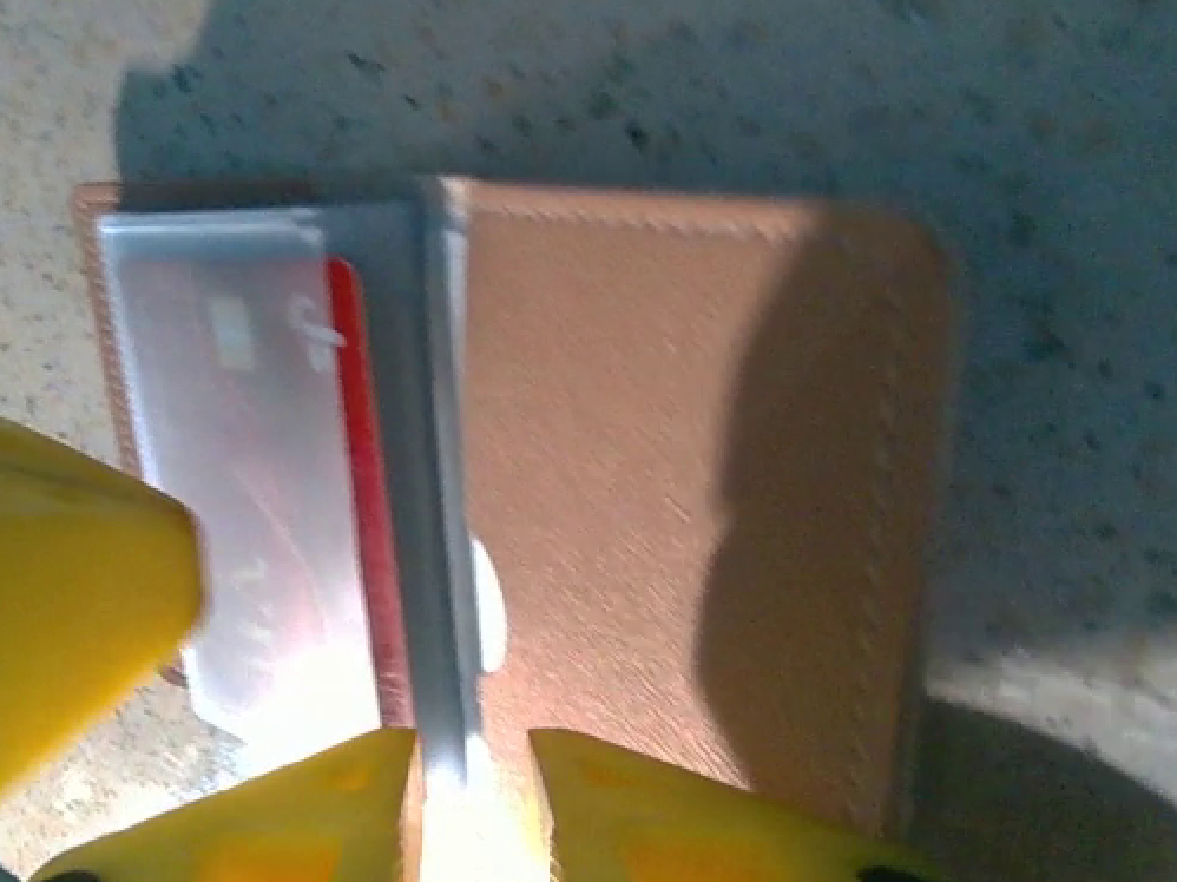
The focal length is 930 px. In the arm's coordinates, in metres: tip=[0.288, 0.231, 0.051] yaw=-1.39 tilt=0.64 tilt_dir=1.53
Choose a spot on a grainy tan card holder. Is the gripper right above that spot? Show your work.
Grainy tan card holder: pixel (692, 494)
Where the gripper would land: (637, 620)
Error right in the image ≈ 0.007 m
Error up in the image ≈ 0.019 m
Image right, in the arm's axes = (cos(yaw), sin(yaw)) = (cos(-1.39), sin(-1.39)) = (0.180, -0.984)
Image up, in the arm's axes = (-sin(yaw), cos(yaw)) = (0.984, 0.180)
Move = error right × image right + error up × image up = 0.007 × (0.180, -0.984) + 0.019 × (0.984, 0.180) = (0.020, -0.003) m
Target = tip + move = (0.288, 0.231) + (0.020, -0.003) = (0.308, 0.228) m
Length of the move = √(0.020² + (-0.003)²) = 0.02022 m
Lined up (within 0.02 m)? 0.02022 ≥ 0.02, so no
